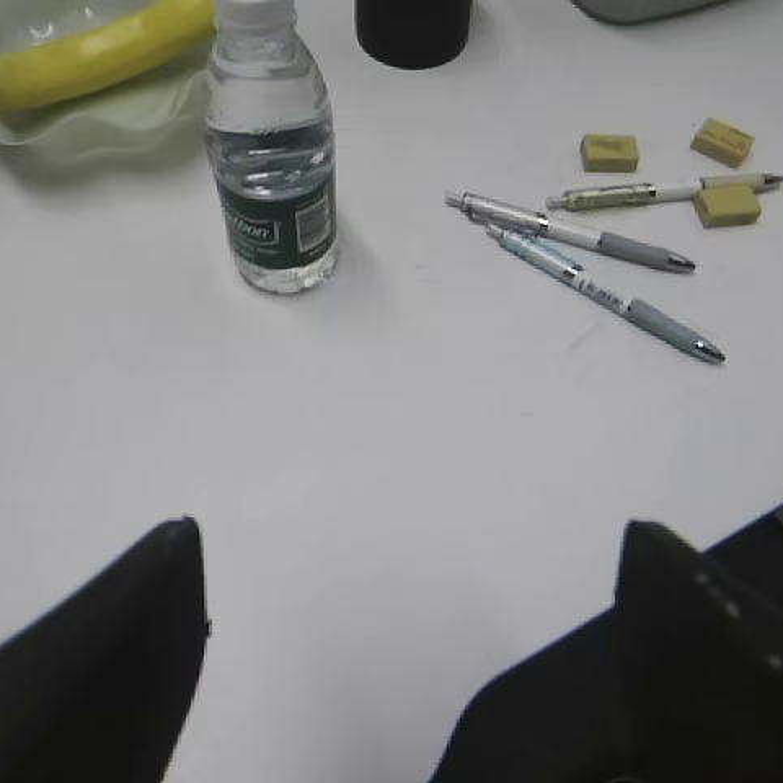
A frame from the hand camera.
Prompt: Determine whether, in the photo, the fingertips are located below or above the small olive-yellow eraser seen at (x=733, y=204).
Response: below

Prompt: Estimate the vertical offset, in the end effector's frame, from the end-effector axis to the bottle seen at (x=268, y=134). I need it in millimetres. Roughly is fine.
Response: up: 39 mm

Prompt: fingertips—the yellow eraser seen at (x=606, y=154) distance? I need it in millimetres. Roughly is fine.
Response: about 427 mm

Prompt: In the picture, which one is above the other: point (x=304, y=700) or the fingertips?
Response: the fingertips

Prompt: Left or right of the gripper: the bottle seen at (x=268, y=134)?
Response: left

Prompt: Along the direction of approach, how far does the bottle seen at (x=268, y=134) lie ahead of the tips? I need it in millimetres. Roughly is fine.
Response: about 255 mm

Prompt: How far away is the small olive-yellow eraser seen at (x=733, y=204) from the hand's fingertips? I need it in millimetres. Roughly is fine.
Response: about 429 mm

